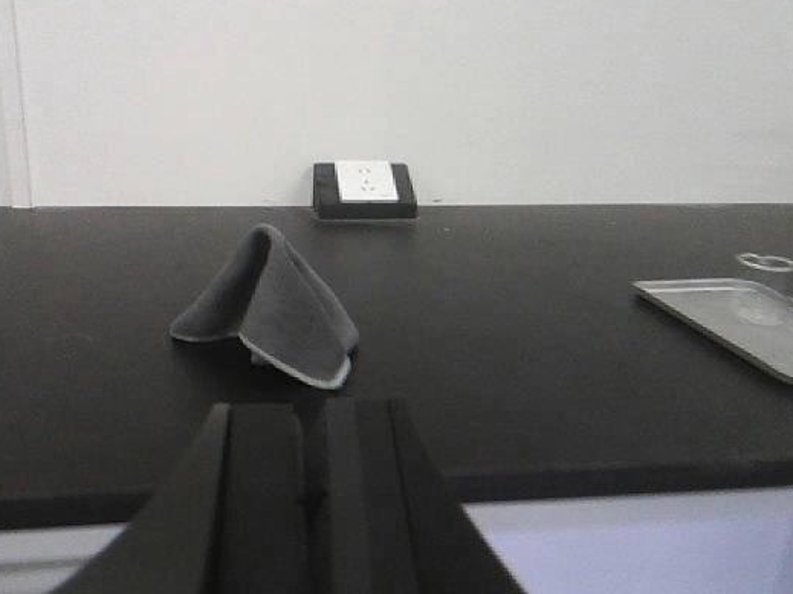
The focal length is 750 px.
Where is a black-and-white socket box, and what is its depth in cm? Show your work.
Position in the image: (364, 190)
Endpoints: (313, 190), (413, 190)
Size in pixels = 413 - 313 = 100 px
Actual size: about 14.7 cm
Depth = focal length * actual size / size in pixels = 750 * 14.7 / 100 = 110.2 cm
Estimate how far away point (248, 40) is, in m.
1.082
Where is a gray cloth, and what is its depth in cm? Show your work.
Position in the image: (277, 310)
Endpoints: (213, 279), (356, 328)
Size in pixels = sqrt((356 - 213)^2 + (328 - 279)^2) = 151 px
Actual size: about 12.9 cm
Depth = focal length * actual size / size in pixels = 750 * 12.9 / 151 = 64.1 cm
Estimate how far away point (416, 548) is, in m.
0.084
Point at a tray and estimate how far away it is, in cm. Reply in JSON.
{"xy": [735, 316], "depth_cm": 73.6}
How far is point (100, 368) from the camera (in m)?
0.597
